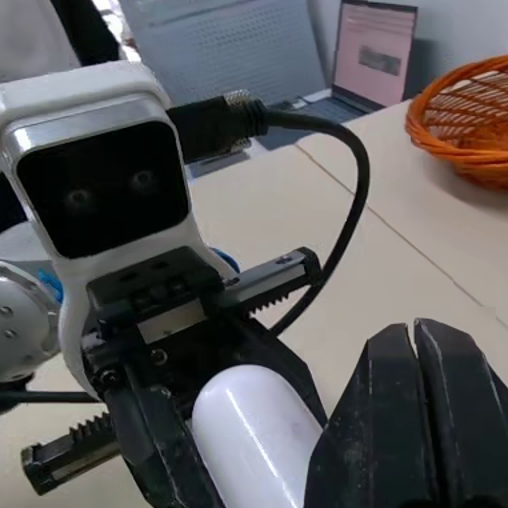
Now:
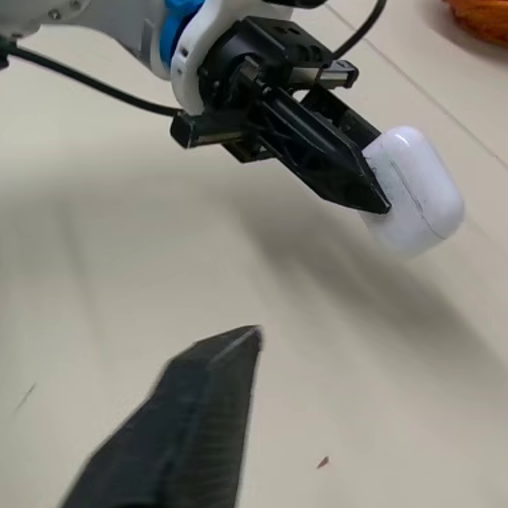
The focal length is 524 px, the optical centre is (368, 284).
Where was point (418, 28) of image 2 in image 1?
[420, 191]
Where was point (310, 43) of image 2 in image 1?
moved
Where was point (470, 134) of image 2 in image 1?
[487, 309]
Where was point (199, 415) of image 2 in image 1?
on the gripper
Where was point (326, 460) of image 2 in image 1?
out of view
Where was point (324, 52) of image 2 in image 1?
moved
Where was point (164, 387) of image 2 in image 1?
on the gripper
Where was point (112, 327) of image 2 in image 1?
out of view
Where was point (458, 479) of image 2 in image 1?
out of view
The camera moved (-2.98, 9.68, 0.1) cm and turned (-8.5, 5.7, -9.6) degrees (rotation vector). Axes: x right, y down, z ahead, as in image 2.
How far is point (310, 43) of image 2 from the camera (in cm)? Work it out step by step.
Same point in image 1: it moved, so can't triangulate
Estimated depth ≈ 25.0 cm
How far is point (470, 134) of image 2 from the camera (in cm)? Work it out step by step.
Same point in image 1: (487, 309)
Lens distortion: small
With the camera's turn undone = (487, 309) rotated by (8.5, -5.7, 9.6) degrees = (434, 247)
Parallax in y = 247 - 134 = 113 px
Pixels from centre = 247 - 284 = -37 px
Depth = (focal length · move down - pixels from centre · move ahead) / parallax = (524 · 9.68 - (-37) · 0.1) / 113 = (5072.32 - (-3.7)) / 113 = 5076.02 / 113 = 44.9 cm
